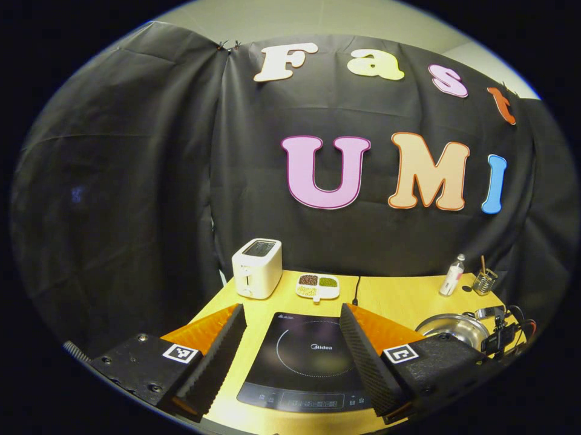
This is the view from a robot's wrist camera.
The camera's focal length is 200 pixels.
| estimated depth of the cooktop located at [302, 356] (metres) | 0.304 |
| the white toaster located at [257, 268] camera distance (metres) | 0.550 |
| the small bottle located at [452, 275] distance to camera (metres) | 0.463 |
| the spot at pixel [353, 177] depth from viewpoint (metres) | 0.619 |
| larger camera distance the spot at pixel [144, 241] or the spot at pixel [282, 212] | spot at pixel [282, 212] |
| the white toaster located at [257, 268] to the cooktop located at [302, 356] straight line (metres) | 0.317 |
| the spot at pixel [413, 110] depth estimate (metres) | 0.480 |
